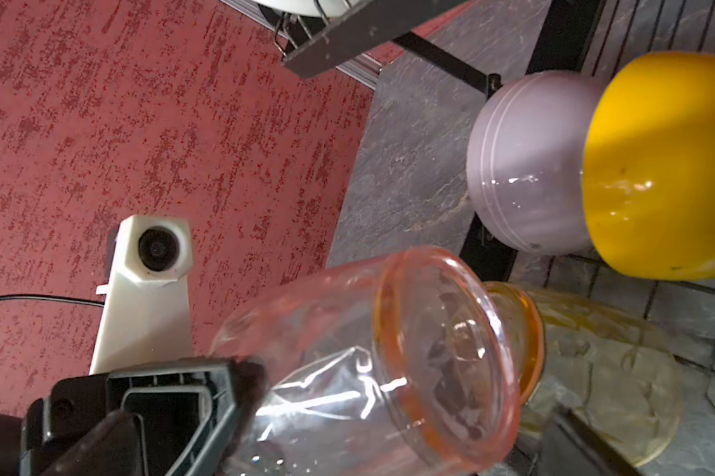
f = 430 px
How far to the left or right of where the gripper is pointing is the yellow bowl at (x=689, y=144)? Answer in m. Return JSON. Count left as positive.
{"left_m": -0.149}
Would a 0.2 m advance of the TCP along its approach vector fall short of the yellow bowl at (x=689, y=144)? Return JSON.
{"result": false}
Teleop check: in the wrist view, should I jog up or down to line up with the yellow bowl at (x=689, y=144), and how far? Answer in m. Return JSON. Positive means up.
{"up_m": 0.025}
